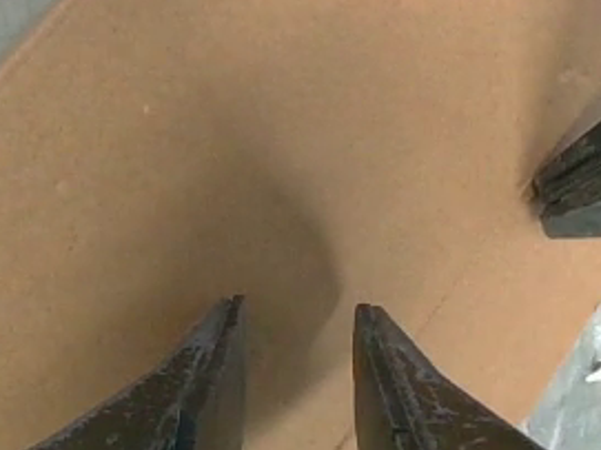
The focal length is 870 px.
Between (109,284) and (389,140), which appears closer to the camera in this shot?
(109,284)

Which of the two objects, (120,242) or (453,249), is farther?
(453,249)

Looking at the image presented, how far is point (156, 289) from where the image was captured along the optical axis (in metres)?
0.14

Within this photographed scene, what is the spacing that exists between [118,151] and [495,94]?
0.08 meters

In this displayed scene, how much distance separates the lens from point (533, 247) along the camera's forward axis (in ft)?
0.60

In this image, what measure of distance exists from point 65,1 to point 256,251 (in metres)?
0.05

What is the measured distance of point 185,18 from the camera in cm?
14.2

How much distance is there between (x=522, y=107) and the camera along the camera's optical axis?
0.18 metres

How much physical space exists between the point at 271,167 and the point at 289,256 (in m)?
0.02

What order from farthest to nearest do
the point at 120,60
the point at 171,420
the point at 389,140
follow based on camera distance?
the point at 389,140 → the point at 120,60 → the point at 171,420

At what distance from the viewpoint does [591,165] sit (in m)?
0.16

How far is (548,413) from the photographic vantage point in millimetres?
263

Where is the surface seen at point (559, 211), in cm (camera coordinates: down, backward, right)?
(-0.3, -17.1, 5.1)

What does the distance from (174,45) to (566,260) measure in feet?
0.32

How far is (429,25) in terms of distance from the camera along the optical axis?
0.16m

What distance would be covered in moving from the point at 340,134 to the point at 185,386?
6.6 cm

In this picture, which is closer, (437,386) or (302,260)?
(437,386)

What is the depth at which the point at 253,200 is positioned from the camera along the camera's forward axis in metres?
0.15

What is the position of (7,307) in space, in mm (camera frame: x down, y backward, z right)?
(13, -135, -45)

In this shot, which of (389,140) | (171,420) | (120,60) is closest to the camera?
(171,420)

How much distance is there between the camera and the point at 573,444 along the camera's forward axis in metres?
0.27

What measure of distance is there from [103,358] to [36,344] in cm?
1.1

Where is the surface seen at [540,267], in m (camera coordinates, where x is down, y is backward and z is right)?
(0.009, -0.185, 0.051)
